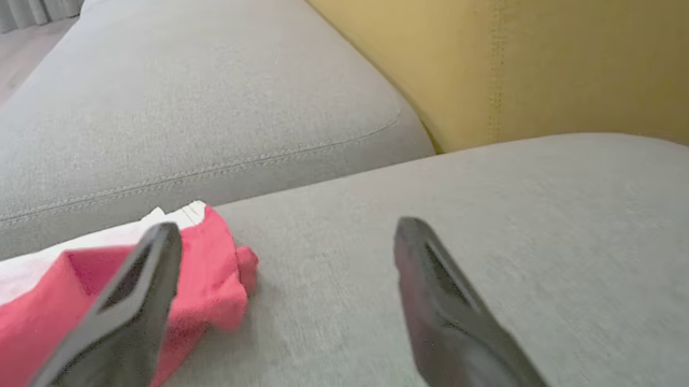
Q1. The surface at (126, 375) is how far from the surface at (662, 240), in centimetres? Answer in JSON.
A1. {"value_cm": 29.9}

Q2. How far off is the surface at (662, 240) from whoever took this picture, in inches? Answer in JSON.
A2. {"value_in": 11.7}

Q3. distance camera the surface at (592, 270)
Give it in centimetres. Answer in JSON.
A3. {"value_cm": 27.9}

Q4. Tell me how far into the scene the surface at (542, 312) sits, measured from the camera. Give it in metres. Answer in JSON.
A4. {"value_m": 0.256}

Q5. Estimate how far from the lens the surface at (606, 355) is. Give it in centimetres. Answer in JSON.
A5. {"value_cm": 23.2}

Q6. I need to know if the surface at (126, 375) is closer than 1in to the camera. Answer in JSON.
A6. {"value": false}

